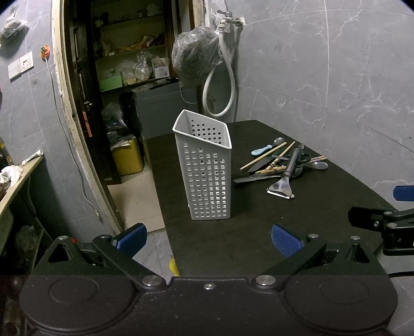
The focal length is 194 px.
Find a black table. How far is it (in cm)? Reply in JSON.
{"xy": [258, 227], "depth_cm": 33.8}
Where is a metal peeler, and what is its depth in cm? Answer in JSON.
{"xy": [281, 186], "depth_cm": 42.2}
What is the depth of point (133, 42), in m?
1.59
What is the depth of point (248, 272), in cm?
26.4
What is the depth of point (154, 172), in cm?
52.7
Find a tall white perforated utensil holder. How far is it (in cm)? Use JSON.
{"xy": [205, 168], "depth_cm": 29.4}
